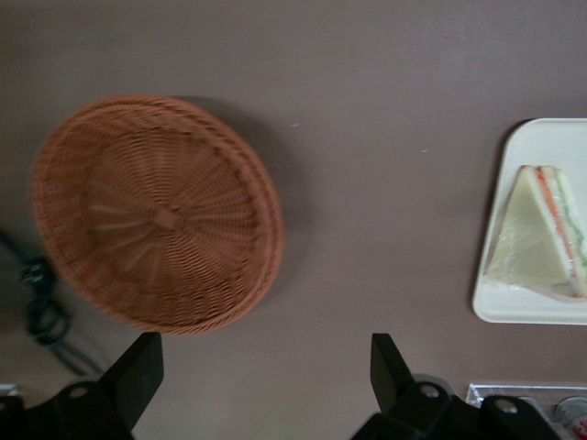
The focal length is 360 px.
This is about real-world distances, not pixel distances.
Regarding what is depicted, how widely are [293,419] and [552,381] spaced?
1.296 feet

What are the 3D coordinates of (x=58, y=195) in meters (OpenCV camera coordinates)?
(-0.280, -0.034, 0.417)

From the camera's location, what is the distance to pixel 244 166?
1.192 feet

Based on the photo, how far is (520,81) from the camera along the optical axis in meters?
0.374

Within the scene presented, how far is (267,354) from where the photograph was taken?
0.532m

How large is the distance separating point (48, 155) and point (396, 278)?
1.431 feet

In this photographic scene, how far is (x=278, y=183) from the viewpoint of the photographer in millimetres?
430

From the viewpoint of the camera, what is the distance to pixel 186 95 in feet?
1.306

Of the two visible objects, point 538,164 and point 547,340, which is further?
point 547,340

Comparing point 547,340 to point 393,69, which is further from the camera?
point 547,340

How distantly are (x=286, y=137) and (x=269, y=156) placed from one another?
30mm

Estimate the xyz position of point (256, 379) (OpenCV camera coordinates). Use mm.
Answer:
(-62, 242, 553)

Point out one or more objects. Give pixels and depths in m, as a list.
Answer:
- tray (532, 307): 0.472 m
- sandwich (542, 233): 0.421 m
- basket (157, 215): 0.441 m

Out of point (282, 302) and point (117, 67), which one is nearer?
point (117, 67)

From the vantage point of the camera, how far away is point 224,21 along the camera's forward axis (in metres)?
0.370

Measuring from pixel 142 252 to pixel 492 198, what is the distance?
0.443 meters

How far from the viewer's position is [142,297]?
47.5 centimetres

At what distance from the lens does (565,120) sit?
1.249 ft
